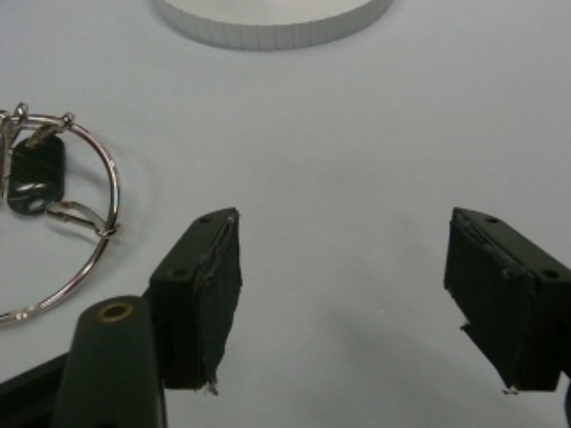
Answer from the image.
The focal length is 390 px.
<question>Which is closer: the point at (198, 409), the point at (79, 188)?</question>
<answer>point at (198, 409)</answer>
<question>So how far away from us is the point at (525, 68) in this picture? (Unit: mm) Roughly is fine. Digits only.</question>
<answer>211</answer>
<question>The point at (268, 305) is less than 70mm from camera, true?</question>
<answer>no</answer>
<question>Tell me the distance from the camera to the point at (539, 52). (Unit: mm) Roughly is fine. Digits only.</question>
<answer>218</answer>
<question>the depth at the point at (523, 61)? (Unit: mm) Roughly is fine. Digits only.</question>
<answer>214</answer>
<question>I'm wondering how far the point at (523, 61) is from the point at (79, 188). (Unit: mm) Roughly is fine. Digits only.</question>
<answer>245</answer>
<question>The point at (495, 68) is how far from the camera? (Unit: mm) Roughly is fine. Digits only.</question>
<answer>212</answer>
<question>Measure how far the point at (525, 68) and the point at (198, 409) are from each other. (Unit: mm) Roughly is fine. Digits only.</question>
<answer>236</answer>
